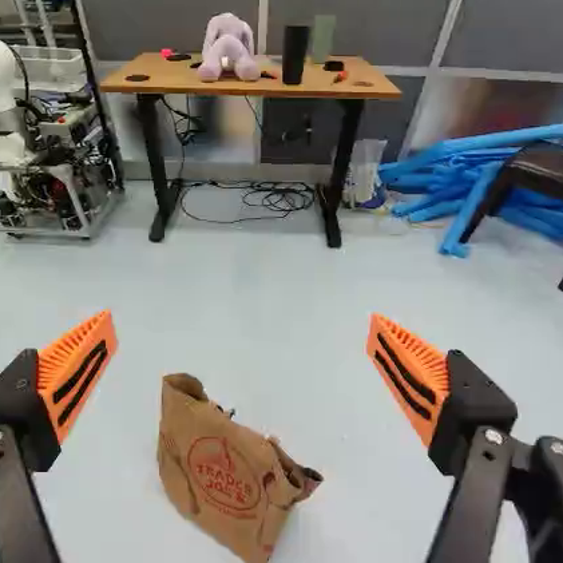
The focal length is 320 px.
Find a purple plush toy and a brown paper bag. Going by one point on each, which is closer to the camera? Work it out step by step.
Purple plush toy: at (229, 50), depth ≈ 113.4 cm
Brown paper bag: at (228, 468), depth ≈ 69.5 cm
Comparison: 69.5 < 113.4
Closer: brown paper bag
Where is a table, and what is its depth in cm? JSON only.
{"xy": [150, 78], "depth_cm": 121.2}
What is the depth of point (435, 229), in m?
1.661
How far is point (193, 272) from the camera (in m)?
1.426
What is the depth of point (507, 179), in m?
1.360
